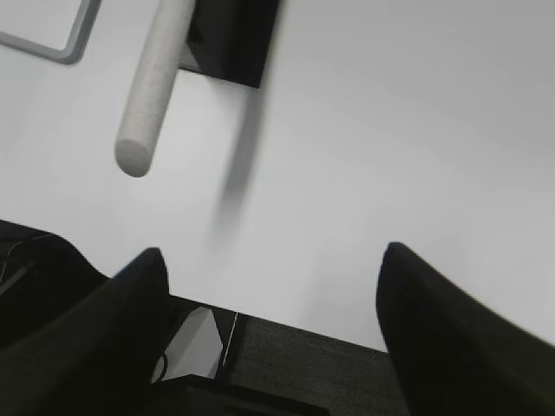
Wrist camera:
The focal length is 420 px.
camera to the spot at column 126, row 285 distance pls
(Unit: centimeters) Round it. 9 cm
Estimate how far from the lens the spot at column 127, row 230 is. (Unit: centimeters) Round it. 36 cm
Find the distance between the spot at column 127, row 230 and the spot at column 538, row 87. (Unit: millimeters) 367 mm
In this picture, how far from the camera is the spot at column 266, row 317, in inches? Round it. 14 in
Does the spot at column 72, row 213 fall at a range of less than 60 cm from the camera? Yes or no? Yes
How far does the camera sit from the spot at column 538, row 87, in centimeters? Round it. 37 cm
